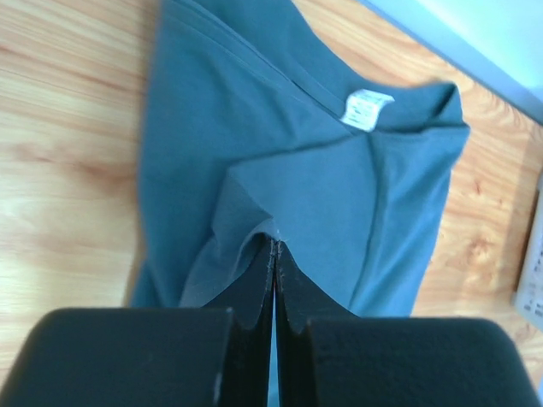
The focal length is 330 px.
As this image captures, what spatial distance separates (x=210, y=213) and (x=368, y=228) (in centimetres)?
12.1

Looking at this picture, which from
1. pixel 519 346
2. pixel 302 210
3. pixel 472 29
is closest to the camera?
pixel 302 210

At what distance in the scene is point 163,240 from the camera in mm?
169

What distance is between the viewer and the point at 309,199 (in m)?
0.208

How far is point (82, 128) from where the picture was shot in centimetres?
14.8

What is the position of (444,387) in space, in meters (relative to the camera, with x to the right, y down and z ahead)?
(0.015, 0.016, 0.029)

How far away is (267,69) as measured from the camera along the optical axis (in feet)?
0.540

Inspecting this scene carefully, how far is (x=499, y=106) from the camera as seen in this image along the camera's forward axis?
323 mm

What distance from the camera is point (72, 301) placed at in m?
0.159

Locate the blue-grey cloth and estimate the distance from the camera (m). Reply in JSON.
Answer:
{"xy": [322, 170], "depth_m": 0.208}

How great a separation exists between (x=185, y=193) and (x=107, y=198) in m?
0.036

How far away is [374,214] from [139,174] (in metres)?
0.160

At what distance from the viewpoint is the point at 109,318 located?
33 mm

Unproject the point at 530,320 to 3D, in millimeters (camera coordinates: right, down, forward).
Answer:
(328, 148, 411)

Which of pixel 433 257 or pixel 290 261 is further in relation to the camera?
pixel 433 257

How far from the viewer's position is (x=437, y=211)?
26.7 cm

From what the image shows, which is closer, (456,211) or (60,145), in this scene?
(60,145)

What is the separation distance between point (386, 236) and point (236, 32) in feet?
0.568
